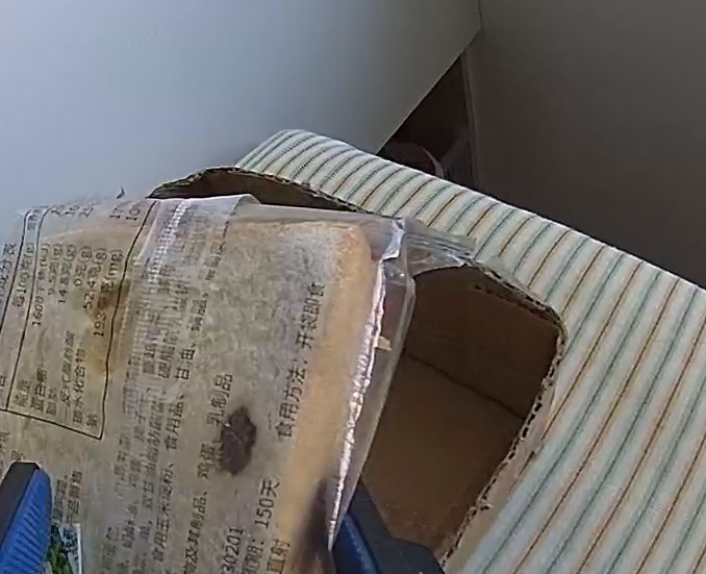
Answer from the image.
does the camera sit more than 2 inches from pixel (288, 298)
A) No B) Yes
B
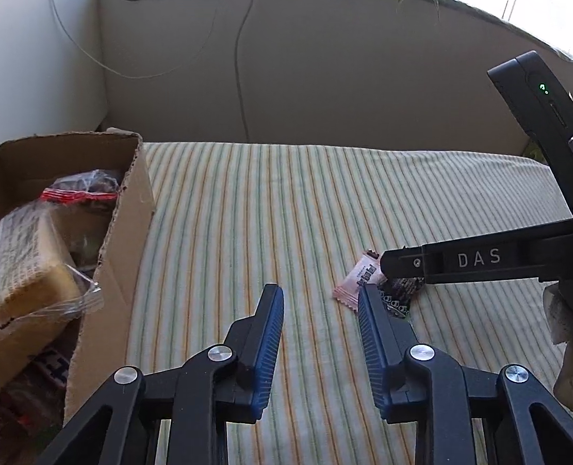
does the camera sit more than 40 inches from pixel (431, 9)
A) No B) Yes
A
